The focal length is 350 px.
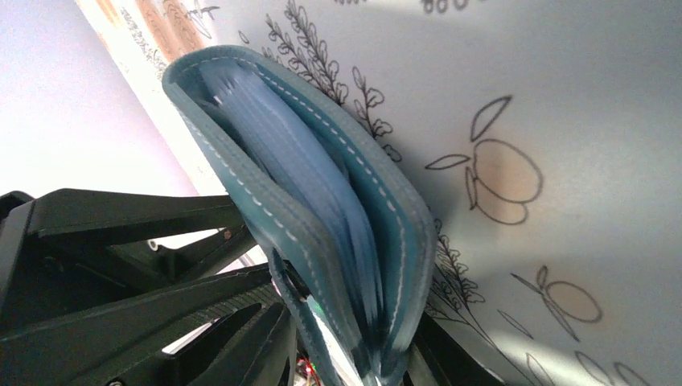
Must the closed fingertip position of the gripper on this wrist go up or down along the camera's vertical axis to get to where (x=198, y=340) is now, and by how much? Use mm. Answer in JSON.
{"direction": "down", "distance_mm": 19}

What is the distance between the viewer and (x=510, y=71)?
35 mm

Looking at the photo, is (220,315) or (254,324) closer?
(254,324)

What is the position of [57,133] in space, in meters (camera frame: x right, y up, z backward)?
(-0.380, 0.083, -0.456)

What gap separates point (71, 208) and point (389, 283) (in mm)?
113

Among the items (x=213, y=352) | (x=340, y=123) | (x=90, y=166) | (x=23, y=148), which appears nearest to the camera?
(x=340, y=123)

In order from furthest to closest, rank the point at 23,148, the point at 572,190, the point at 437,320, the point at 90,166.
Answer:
1. the point at 90,166
2. the point at 23,148
3. the point at 437,320
4. the point at 572,190

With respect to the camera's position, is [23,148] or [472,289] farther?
[23,148]

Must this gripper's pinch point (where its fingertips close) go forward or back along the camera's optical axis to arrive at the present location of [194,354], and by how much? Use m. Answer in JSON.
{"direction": "forward", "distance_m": 0.030}

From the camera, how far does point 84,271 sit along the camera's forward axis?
0.407ft

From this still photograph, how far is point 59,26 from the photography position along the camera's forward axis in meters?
0.410

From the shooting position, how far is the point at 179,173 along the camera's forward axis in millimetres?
583

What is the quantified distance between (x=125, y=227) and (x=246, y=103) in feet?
0.242

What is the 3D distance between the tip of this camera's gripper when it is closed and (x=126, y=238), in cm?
8.4

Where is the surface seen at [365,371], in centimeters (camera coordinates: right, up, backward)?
(0.5, -3.8, -7.5)

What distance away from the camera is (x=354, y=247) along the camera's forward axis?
61mm

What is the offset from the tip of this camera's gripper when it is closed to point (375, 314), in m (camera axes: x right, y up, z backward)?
(0.004, 0.011, 0.028)

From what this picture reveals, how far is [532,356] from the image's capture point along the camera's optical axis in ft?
0.201

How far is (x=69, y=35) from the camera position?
0.419 metres

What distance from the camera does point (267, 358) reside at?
65 mm

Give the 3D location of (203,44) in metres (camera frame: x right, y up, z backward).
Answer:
(-0.045, 0.048, -0.110)

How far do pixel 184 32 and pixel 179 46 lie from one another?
0.73 inches

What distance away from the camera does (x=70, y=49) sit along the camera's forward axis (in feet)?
1.393

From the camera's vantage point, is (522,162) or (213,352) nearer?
(522,162)

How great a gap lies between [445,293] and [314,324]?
0.036 m

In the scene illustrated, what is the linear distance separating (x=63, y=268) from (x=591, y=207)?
0.146 m

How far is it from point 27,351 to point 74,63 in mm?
486
